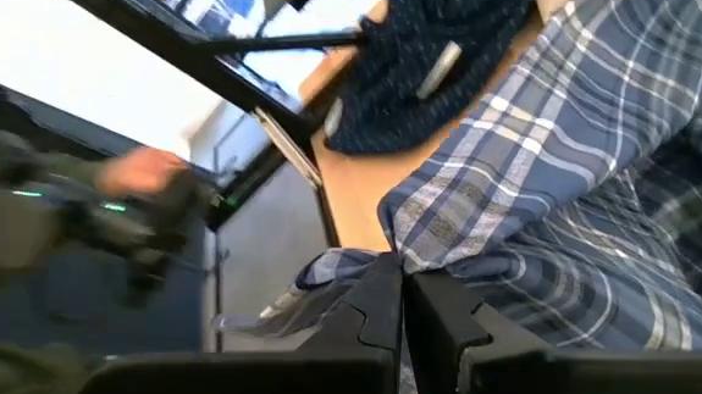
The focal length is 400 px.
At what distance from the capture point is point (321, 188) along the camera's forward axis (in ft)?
2.042

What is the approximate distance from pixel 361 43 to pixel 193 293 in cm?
223.9

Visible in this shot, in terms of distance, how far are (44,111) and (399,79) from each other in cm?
277.7

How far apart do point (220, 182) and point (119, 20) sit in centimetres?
35.9

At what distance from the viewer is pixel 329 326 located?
0.066 meters

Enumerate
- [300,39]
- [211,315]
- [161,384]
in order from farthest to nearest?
[211,315]
[300,39]
[161,384]

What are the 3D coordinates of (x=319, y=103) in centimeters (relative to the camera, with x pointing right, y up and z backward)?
(-5.4, 16.4, -69.7)

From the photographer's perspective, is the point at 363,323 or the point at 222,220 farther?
the point at 222,220

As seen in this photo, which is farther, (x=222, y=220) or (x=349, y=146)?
(x=222, y=220)

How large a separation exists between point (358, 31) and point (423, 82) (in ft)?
0.509

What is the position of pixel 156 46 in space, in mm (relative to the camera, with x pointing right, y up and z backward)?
(-258, 200, -539)

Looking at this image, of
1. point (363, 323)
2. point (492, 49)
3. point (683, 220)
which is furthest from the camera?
point (492, 49)

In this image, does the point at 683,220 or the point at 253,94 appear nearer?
the point at 683,220

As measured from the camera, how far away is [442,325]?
0.067 m

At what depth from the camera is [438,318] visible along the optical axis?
0.069m

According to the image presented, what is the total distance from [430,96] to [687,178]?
28.8cm

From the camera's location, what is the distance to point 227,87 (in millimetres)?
601

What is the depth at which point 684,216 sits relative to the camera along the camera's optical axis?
10.96 inches

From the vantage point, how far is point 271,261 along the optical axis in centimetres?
219.0

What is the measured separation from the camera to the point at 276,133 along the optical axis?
641 millimetres

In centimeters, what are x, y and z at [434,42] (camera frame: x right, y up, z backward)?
(10.2, 18.9, -48.3)

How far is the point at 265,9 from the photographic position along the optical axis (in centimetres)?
97.3

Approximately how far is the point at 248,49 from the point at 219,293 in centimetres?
211.9
